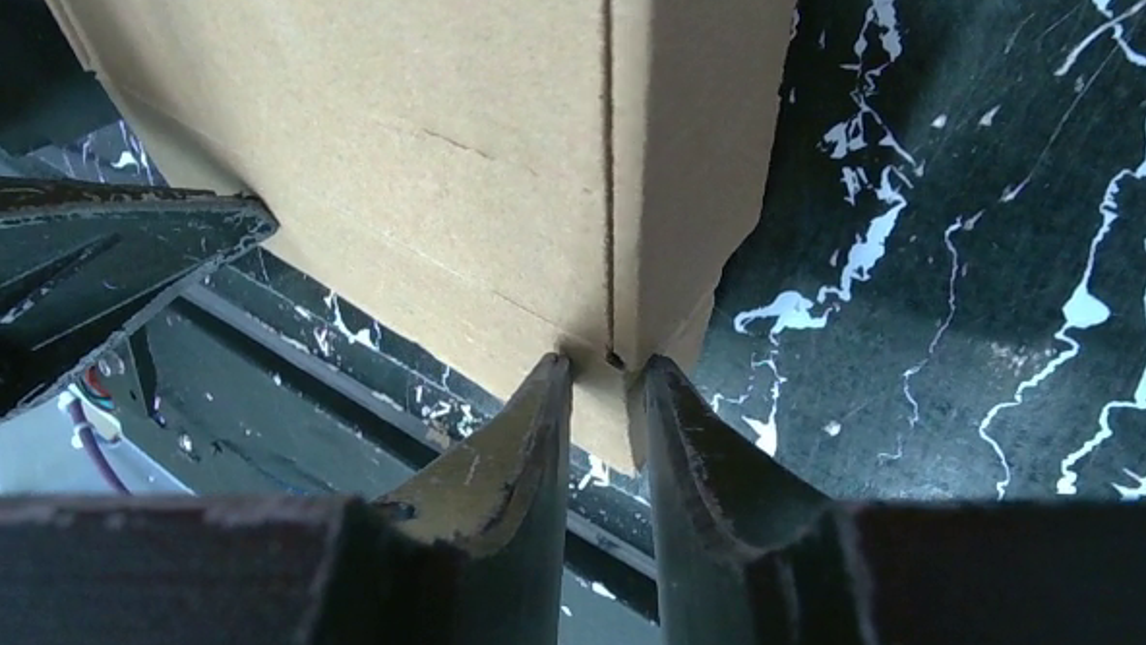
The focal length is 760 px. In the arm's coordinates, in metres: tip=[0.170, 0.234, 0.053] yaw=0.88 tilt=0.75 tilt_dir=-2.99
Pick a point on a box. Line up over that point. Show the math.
Box: pixel (481, 39)
Spot straight below the gripper: (610, 380)
Error right in the image ≈ -0.005 m
Error up in the image ≈ 0.066 m
Image right, in the arm's axes = (cos(yaw), sin(yaw)) = (cos(0.88), sin(0.88)) = (0.637, 0.771)
Image up, in the arm's axes = (-sin(yaw), cos(yaw)) = (-0.771, 0.637)
Move = error right × image right + error up × image up = -0.005 × (0.637, 0.771) + 0.066 × (-0.771, 0.637) = (-0.054, 0.038) m
Target = tip + move = (0.170, 0.234) + (-0.054, 0.038) = (0.116, 0.272) m
Distance to move = √((-0.054)² + 0.038²) = 0.066 m
Lined up before moving (within 0.02 m)? 0.066 ≥ 0.02, so no
